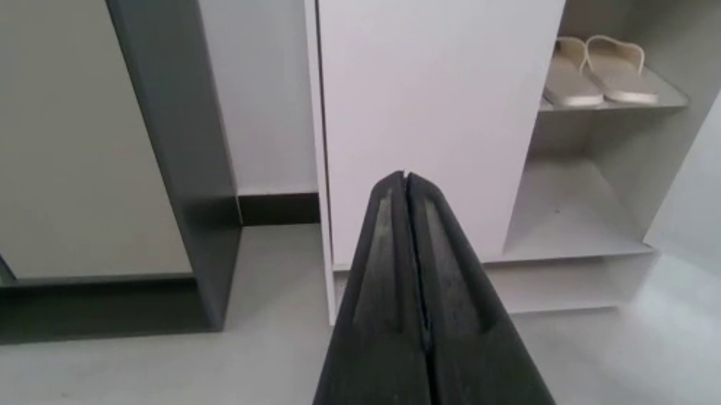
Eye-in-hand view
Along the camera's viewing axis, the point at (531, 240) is 63.0 cm out.
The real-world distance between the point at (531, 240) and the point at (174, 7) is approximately 52.0 cm.
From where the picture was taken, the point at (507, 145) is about 49.9 cm away.
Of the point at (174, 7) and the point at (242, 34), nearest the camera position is the point at (174, 7).
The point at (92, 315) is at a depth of 65.2 cm.
